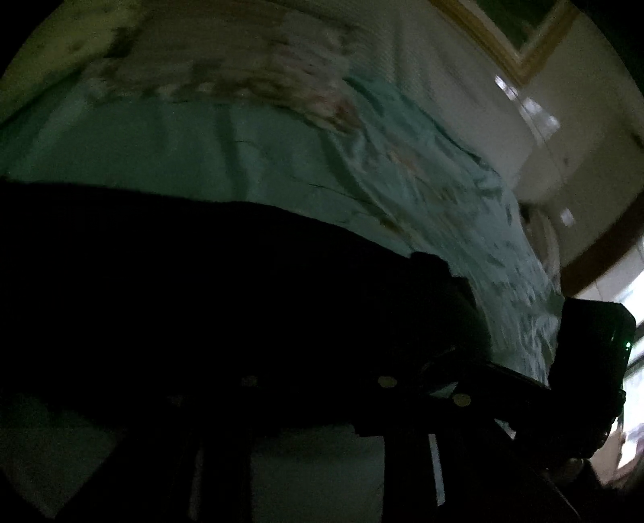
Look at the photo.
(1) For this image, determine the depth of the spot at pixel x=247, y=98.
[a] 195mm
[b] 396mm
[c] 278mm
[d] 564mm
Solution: c
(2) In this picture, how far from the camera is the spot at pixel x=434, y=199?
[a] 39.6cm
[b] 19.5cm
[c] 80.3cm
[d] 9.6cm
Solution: a
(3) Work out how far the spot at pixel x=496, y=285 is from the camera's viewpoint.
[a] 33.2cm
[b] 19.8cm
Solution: a
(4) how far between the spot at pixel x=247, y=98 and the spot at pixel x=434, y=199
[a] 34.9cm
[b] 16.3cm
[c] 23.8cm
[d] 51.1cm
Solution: a
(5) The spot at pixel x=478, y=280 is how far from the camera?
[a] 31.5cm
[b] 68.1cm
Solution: a
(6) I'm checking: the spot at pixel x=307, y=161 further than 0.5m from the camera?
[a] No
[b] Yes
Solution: a
